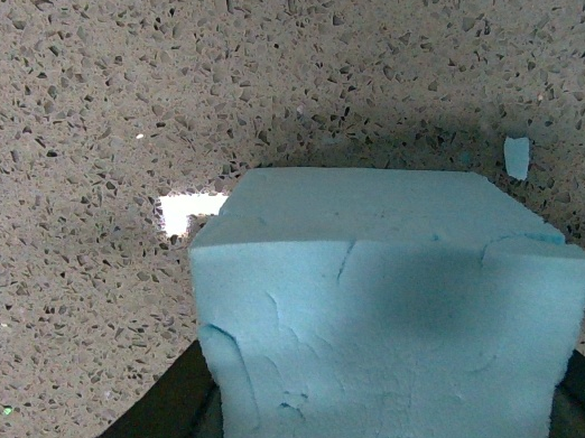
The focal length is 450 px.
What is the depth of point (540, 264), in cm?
6.4
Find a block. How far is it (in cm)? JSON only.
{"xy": [390, 315], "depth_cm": 6.7}
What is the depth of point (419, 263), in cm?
6.5
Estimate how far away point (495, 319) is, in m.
0.066
